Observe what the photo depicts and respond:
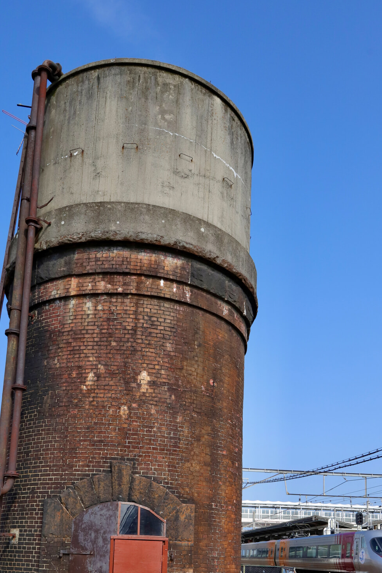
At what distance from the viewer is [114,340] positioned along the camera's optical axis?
11.2 meters

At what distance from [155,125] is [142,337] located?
440cm

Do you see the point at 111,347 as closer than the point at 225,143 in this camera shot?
Yes

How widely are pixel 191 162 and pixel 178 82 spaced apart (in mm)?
1736

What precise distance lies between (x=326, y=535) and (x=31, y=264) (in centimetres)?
2265

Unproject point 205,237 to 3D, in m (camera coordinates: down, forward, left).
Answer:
(-0.97, 12.40, -0.30)

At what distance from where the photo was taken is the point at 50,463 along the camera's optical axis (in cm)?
1062

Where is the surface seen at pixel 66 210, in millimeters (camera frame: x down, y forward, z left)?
(-1462, 12047, 2416)

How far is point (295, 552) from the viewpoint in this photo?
31.4 metres

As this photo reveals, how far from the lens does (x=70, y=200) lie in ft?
40.3

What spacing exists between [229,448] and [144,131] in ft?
21.6

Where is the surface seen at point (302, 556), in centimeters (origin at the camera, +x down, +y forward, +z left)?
(1374, 3034, -567)

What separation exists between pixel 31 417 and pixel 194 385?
3.07 m

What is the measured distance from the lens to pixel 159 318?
11501mm

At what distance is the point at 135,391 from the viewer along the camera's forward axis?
10.9 meters

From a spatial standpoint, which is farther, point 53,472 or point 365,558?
point 365,558

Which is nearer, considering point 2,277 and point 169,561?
point 169,561

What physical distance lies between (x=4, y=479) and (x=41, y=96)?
7.67 metres

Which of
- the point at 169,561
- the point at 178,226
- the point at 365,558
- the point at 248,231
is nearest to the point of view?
the point at 169,561

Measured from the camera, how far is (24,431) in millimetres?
11206

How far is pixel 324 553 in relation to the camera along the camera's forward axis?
91.5 feet

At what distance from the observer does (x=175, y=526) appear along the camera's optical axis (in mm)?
10327

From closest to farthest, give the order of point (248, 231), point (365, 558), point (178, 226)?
1. point (178, 226)
2. point (248, 231)
3. point (365, 558)
